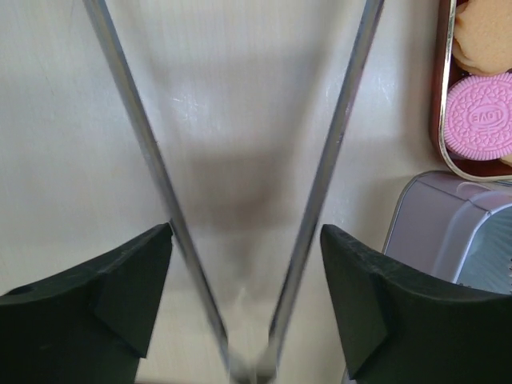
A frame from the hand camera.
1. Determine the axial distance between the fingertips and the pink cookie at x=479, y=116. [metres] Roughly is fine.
0.05
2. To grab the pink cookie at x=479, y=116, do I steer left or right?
right
